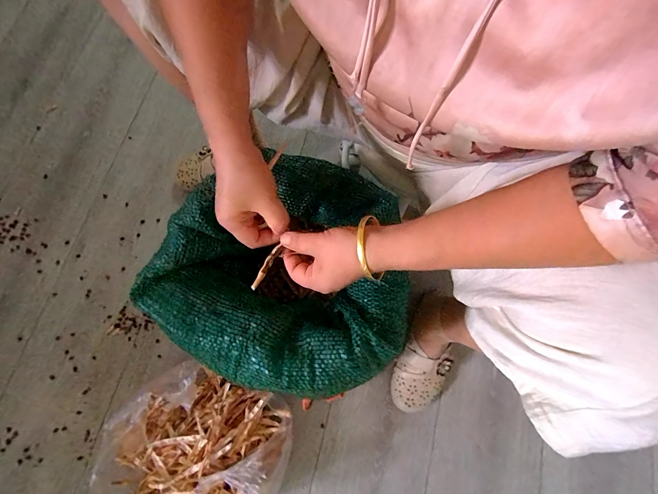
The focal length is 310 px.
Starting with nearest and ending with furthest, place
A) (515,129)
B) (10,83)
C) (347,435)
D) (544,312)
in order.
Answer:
1. (515,129)
2. (544,312)
3. (347,435)
4. (10,83)

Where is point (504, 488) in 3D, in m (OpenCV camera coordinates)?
(0.315, 0.434, 0.555)

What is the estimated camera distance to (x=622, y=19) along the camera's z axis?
0.431 feet

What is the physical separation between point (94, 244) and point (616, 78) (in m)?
0.815

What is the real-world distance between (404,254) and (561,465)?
0.602m

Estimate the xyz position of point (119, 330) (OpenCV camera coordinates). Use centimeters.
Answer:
(-41.6, 16.5, 61.6)

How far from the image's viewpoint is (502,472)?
1.844ft

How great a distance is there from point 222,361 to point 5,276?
652mm

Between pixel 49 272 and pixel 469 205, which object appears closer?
pixel 469 205

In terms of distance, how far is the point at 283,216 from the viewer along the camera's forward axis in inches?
12.37

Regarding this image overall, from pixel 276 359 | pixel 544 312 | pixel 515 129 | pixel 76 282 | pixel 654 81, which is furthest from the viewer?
pixel 76 282

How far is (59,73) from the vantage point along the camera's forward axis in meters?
0.748

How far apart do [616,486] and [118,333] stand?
3.198 ft

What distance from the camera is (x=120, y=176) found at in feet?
2.305

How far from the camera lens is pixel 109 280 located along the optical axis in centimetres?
63.7

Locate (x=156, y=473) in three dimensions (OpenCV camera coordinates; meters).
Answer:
(-0.252, 0.332, 0.454)

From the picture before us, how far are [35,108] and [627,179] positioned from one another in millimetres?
1085

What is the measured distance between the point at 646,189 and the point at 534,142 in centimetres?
8.2

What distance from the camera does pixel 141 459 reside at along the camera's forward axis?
47.1 cm

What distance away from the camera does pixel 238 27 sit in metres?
0.288

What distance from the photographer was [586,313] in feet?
0.748

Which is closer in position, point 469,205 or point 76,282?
point 469,205
